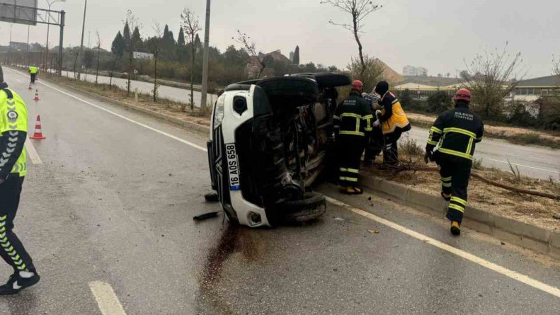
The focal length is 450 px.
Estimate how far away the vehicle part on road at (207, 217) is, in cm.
521.3
